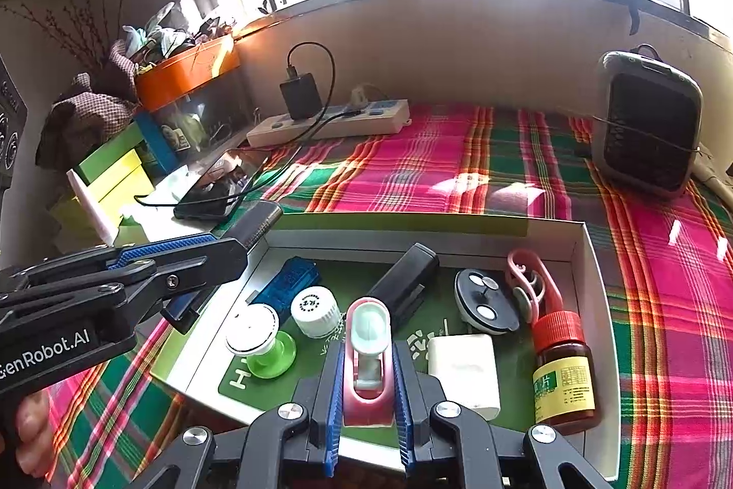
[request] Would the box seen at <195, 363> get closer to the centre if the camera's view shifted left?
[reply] yes
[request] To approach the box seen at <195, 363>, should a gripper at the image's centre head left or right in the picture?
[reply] left
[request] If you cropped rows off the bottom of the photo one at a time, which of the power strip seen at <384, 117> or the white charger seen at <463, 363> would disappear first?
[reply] the white charger
